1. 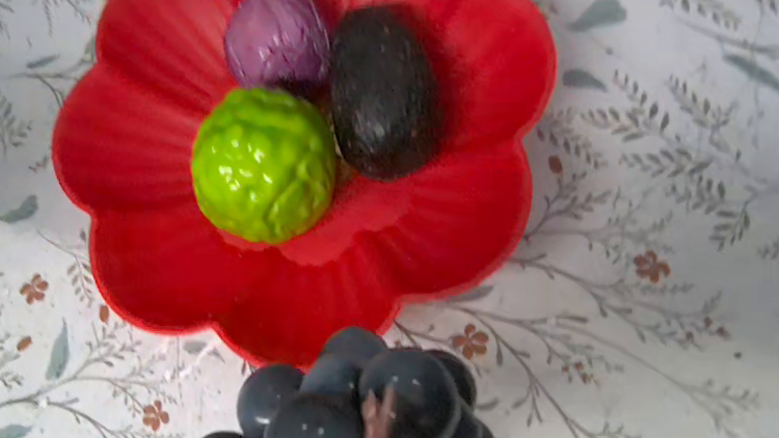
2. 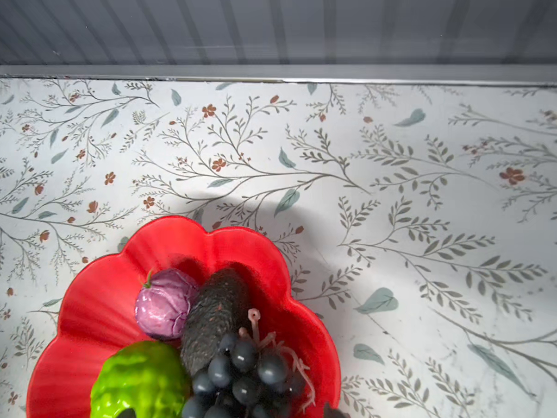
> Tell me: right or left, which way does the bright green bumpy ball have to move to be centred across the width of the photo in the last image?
right
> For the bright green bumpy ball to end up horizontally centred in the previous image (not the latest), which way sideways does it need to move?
right
